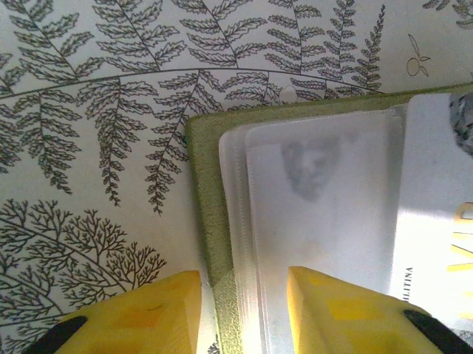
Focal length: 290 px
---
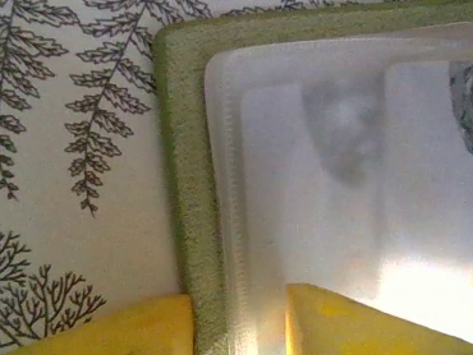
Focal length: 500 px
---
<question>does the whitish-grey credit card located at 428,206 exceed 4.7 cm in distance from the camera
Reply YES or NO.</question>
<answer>YES</answer>
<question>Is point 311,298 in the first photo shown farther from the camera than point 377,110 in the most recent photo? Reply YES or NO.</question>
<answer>NO</answer>
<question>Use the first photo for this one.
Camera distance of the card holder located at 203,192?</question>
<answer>9.1 cm</answer>
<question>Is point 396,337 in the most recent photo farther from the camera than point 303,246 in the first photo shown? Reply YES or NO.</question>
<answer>NO</answer>
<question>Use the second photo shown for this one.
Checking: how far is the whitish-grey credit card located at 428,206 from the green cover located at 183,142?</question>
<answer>5.3 cm</answer>
